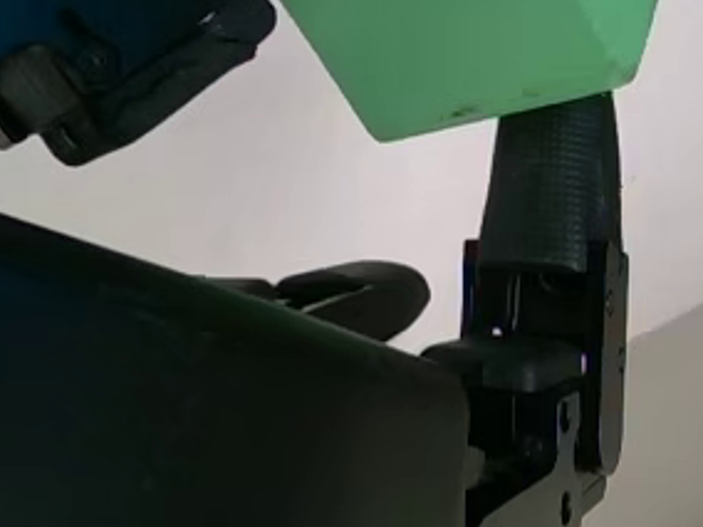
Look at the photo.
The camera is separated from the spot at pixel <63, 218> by four hundred seven millimetres.
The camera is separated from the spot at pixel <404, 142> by five hundred three millimetres.
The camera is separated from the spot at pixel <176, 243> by four hundred fifty-two millimetres.
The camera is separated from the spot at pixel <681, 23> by five hundred ninety millimetres.
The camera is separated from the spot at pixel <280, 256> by four hundred ninety-nine millimetres.
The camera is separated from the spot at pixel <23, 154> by three hundred seventy-seven millimetres.
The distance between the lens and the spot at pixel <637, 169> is six hundred sixty-eight millimetres.
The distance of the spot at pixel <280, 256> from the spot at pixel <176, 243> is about sixty-five millimetres.
